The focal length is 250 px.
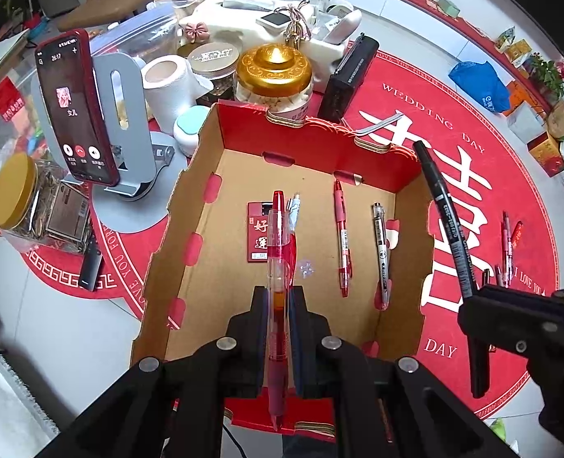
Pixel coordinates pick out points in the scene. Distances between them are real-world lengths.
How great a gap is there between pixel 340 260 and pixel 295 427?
0.189 meters

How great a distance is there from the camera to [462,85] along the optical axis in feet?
3.417

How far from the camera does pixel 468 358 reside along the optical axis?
27.4 centimetres

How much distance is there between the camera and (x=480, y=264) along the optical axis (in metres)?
0.325

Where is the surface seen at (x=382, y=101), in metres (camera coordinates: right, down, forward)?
(0.182, -0.229, 0.391)

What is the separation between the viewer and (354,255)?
0.961 ft

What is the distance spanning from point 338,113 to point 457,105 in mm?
365

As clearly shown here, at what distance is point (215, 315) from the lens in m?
0.263

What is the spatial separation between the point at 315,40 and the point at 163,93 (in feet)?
0.662

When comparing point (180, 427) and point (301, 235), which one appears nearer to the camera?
point (180, 427)

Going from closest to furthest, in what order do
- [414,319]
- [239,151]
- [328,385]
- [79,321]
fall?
1. [328,385]
2. [414,319]
3. [239,151]
4. [79,321]

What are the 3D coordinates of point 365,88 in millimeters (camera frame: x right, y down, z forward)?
(155, -258, 397)

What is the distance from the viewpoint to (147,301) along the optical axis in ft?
0.629

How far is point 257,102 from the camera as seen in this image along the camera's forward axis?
0.271 m

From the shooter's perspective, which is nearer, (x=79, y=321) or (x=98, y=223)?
(x=98, y=223)

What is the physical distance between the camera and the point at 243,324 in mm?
90

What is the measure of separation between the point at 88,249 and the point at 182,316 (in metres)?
0.228
